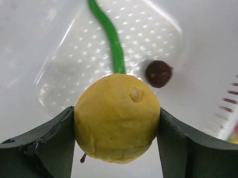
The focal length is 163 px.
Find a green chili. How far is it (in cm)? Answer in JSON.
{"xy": [112, 40], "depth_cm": 29.8}
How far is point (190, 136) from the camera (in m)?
0.08
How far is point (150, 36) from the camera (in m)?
0.32
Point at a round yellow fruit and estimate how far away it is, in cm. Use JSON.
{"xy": [115, 118], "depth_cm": 11.1}
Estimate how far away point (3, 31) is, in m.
0.26
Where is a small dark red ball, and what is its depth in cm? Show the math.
Location: (158, 73)
Edge pixels: (147, 66), (168, 81)
Apparent span = √((168 − 147)² + (81 − 66)²) = 26 px
Physical span ≈ 4.7 cm
Distance from the camera = focal length × physical span ÷ apparent span = 163 × 4.7 ÷ 26 = 29.5 cm
